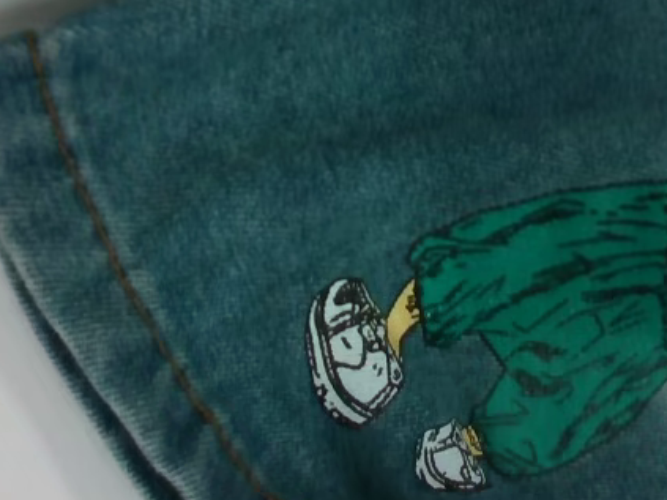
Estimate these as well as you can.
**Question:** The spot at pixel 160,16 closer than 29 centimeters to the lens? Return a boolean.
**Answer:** True

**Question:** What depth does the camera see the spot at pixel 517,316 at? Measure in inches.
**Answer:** Its depth is about 7.6 inches.

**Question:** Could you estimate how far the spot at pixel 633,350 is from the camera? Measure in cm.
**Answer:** Maybe 20.5 centimeters.

